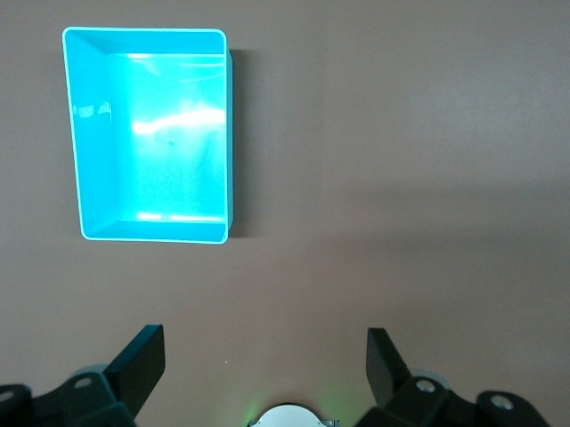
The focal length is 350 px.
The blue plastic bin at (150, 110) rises 94 mm from the table.
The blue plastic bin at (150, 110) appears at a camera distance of 613 mm.
